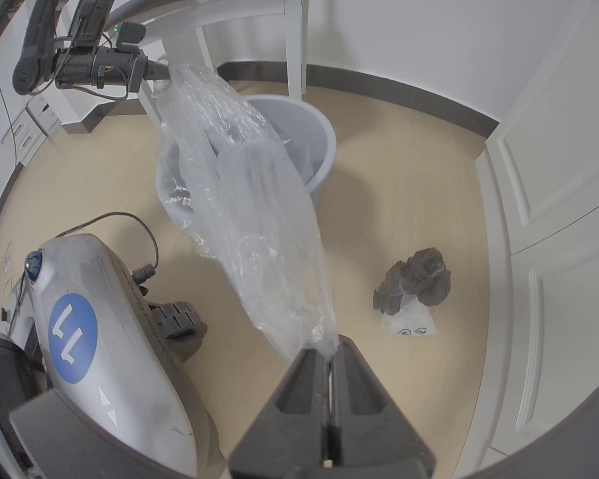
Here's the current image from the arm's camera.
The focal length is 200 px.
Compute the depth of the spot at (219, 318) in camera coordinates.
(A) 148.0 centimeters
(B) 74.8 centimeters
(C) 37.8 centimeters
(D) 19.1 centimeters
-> (C) 37.8 centimeters
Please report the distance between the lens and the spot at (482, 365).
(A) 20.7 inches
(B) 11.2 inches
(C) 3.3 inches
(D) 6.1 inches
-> (B) 11.2 inches
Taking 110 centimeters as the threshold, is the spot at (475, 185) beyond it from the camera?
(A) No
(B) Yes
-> (A) No
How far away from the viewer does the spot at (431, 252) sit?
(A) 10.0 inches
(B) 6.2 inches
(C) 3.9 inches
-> (A) 10.0 inches
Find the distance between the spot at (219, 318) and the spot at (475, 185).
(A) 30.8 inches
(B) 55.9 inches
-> (A) 30.8 inches
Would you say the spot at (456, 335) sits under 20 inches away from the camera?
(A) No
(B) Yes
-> (B) Yes
